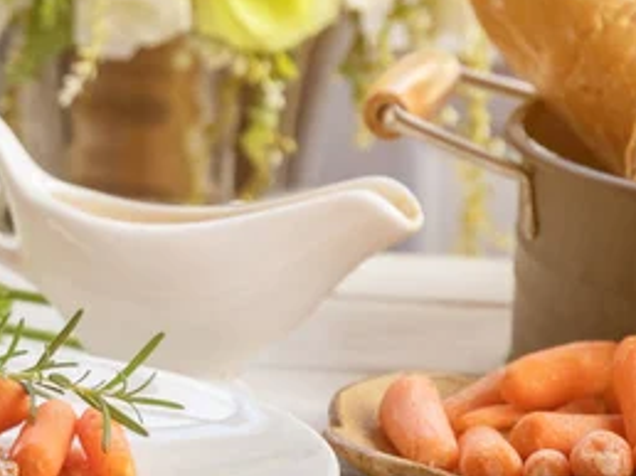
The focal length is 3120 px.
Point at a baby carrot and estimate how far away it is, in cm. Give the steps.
Position in the image: (558, 376)
Edges: (504, 393), (612, 361)
Size in pixels = sqrt((612 - 504)^2 + (393 - 361)^2) = 113 px
True size: about 3.5 cm
Distance = focal length * true size / size in pixels = 3120 * 3.5 / 113 = 96.6 cm
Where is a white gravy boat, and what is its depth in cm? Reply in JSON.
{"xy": [166, 252], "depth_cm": 102.1}
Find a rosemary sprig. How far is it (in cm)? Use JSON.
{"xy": [53, 376], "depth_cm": 91.3}
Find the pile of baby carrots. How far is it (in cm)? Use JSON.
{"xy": [45, 437], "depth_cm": 88.8}
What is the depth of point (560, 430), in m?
0.931
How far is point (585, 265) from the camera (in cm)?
100.1
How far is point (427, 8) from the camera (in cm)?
133.4
